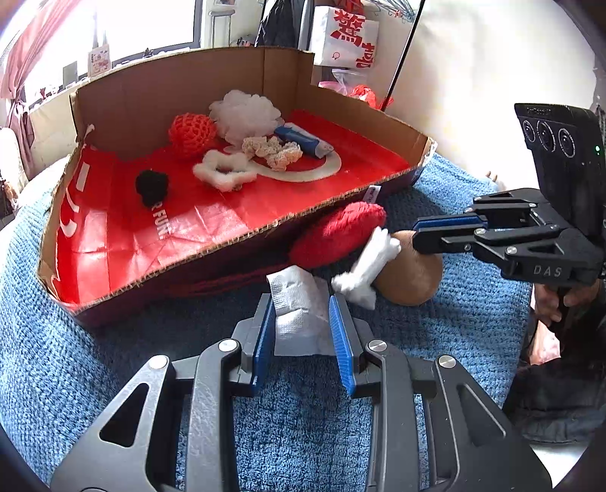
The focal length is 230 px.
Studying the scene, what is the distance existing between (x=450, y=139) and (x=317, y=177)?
99.3 centimetres

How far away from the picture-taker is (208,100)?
0.28 metres

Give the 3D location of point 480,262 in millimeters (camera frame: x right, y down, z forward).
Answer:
(189, 22, 192)

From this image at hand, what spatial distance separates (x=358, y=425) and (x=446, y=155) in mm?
1171

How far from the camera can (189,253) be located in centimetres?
16.1

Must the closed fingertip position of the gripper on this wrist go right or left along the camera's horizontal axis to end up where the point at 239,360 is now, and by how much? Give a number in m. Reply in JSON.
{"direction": "left", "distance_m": 0.022}

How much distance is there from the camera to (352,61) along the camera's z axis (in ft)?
2.88

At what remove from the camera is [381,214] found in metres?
0.15

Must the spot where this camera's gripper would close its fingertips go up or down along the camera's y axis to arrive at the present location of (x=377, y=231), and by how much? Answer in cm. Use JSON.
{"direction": "up", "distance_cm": 4.2}

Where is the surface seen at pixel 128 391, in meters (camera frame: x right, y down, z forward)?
(-0.055, 0.048, 0.048)

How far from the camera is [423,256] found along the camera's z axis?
14.5 centimetres

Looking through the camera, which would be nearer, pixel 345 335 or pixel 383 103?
pixel 345 335

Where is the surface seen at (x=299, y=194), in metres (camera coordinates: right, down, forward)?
(-0.002, -0.046, 0.226)

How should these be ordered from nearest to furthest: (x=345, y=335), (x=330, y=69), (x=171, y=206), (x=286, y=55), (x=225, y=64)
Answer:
1. (x=345, y=335)
2. (x=171, y=206)
3. (x=225, y=64)
4. (x=286, y=55)
5. (x=330, y=69)

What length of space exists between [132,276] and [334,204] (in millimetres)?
153

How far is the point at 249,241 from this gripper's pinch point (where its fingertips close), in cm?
4.6

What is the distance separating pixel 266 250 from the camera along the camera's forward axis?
0.15m

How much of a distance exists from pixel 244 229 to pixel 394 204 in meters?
0.16

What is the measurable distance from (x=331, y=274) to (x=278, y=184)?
118 millimetres

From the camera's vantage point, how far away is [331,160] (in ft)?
0.95

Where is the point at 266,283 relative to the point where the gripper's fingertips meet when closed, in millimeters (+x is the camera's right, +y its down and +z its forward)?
(-22, -7, 23)

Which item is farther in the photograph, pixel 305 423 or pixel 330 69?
pixel 330 69

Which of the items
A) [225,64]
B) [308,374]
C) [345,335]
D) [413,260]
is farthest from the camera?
[225,64]

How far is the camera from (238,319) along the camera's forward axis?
13.4 cm

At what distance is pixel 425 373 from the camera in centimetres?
6.4

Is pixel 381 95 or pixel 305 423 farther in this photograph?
pixel 381 95

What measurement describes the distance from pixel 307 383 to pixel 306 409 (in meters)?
0.02
